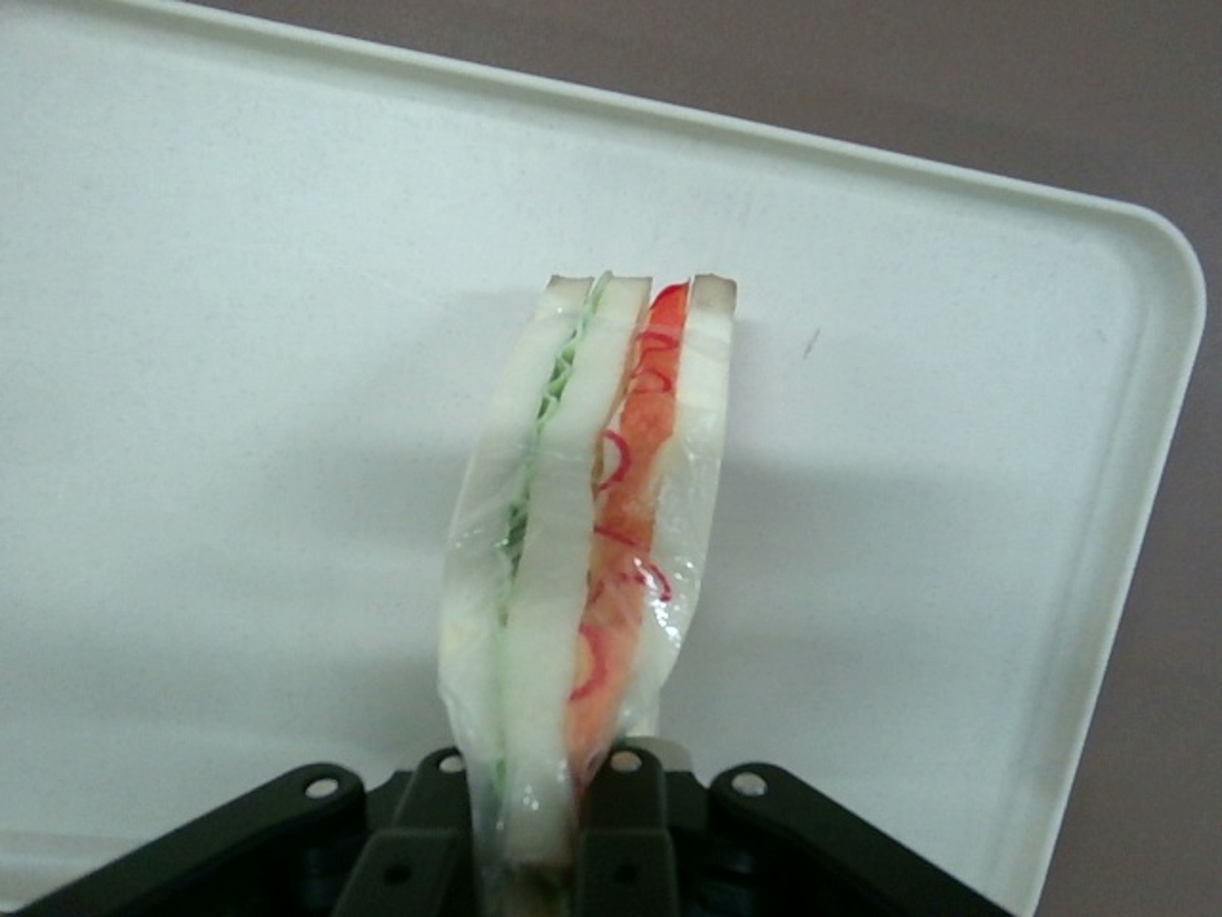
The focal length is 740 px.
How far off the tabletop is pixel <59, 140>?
Its height is 0.0 cm.
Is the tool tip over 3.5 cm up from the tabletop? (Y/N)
Y
